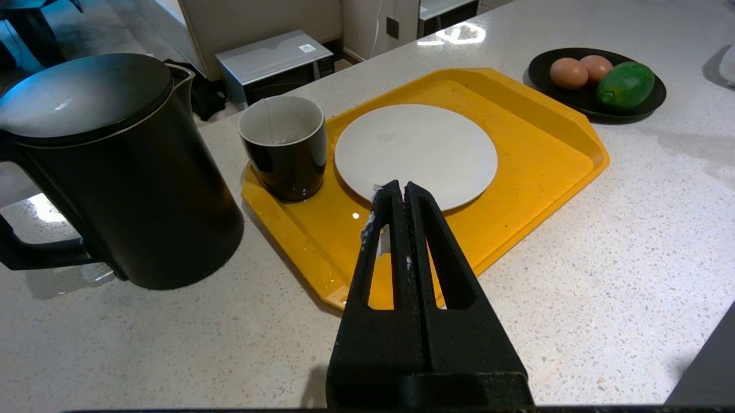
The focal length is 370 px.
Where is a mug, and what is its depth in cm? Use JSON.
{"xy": [284, 147], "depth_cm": 36.6}
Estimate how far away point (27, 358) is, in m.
0.328
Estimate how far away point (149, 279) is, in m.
0.360
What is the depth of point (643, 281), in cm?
37.6
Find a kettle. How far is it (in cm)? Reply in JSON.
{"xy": [115, 166], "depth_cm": 26.8}
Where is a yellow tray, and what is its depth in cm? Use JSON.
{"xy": [540, 149], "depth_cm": 50.4}
